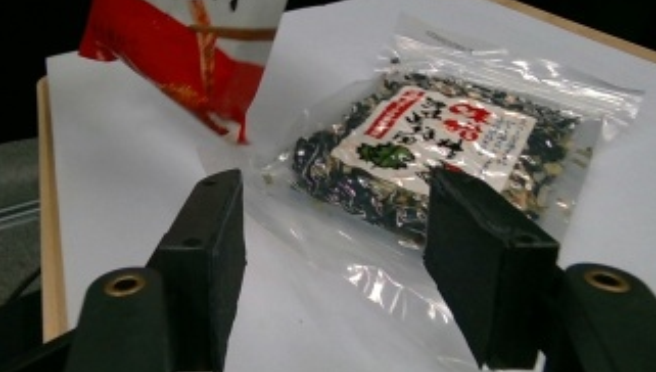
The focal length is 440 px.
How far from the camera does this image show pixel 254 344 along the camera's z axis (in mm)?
202

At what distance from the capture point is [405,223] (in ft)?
0.796

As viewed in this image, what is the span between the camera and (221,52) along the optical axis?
23.1 cm

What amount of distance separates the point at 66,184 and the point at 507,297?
0.292 meters

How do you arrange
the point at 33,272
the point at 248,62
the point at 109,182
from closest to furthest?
the point at 248,62
the point at 109,182
the point at 33,272

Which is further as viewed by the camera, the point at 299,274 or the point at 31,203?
the point at 31,203

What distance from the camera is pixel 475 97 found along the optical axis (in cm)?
34.1

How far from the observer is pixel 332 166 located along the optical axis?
0.896ft

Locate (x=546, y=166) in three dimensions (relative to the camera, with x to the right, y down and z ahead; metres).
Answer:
(0.134, -0.012, 0.282)

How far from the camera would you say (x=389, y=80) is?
364 mm

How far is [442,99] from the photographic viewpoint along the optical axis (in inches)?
13.33

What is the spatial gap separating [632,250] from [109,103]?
14.90 inches

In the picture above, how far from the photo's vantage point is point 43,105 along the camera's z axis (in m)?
0.369

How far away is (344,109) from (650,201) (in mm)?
198

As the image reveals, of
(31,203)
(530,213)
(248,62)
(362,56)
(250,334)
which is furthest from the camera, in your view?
(31,203)

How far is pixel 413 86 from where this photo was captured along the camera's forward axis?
354 millimetres

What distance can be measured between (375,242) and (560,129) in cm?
17.4

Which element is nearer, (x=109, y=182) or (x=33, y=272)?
(x=109, y=182)

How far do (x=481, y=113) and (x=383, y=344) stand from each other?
0.627 ft

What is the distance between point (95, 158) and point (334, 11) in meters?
0.339

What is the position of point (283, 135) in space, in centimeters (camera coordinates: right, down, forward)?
(-3.3, -3.7, 32.5)

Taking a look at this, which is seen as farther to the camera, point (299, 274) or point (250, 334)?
point (299, 274)

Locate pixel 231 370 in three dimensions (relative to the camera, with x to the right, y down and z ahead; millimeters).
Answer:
(-42, 80, 192)
